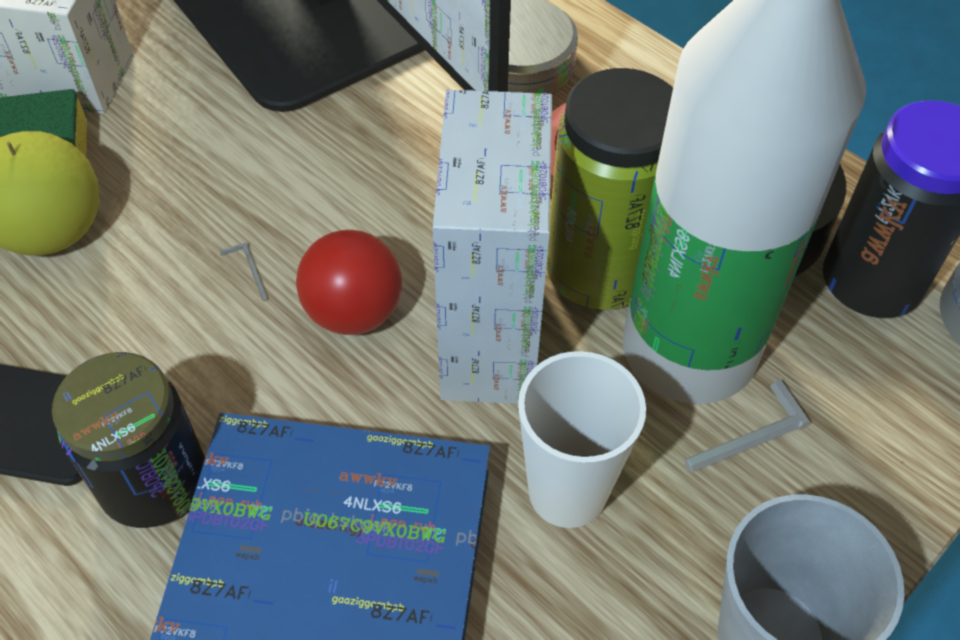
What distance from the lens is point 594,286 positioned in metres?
0.70

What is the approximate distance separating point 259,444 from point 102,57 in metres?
0.35

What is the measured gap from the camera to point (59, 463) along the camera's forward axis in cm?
65.5

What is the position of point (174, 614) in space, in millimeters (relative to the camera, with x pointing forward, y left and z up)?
(579, 160, -154)

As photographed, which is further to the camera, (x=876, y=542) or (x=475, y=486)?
(x=475, y=486)

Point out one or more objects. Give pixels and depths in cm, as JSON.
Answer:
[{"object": "hex key", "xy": [756, 435], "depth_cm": 66.9}, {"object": "cup", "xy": [580, 424], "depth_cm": 63.6}]

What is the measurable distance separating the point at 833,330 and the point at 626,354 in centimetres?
13.9

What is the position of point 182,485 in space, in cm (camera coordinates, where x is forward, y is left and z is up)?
(62.1, 16.7, -9.3)

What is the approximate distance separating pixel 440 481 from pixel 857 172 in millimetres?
397

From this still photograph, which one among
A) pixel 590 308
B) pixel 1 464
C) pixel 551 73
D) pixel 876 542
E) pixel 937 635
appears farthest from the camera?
pixel 937 635

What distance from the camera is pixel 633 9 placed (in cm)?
206.7

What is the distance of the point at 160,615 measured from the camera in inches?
22.80

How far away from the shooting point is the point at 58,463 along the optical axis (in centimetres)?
65.5

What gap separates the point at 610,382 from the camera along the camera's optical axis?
23.45 inches

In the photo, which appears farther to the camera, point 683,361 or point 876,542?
point 683,361

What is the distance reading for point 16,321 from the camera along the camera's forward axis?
72.2 cm

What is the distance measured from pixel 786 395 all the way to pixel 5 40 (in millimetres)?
586

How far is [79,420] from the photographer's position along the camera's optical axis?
0.57 m
